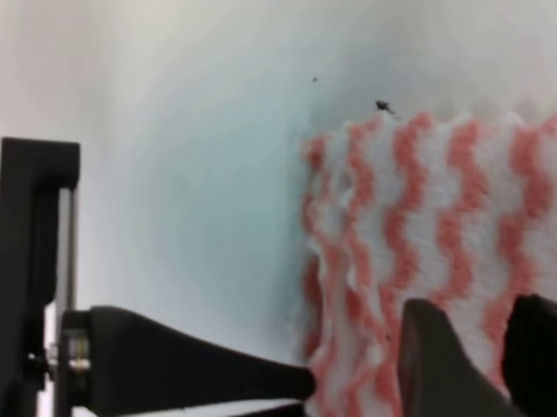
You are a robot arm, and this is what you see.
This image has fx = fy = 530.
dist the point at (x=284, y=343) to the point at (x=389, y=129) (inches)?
2.9
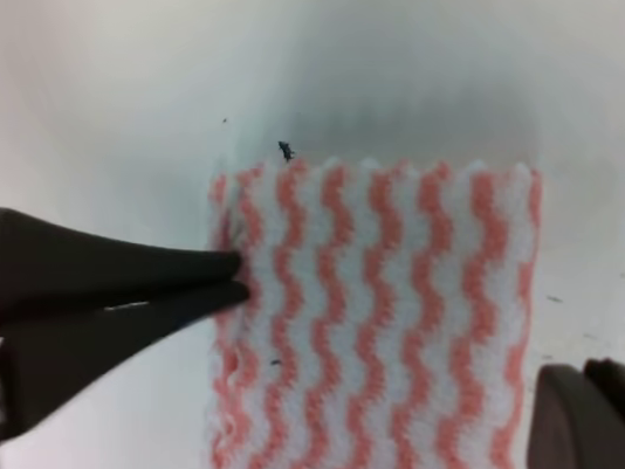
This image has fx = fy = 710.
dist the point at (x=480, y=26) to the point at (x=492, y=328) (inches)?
3.3
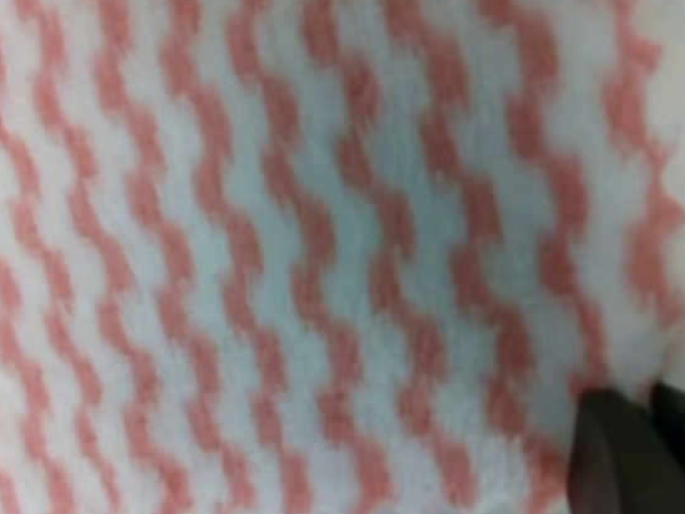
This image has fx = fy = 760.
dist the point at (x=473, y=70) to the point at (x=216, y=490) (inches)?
3.6
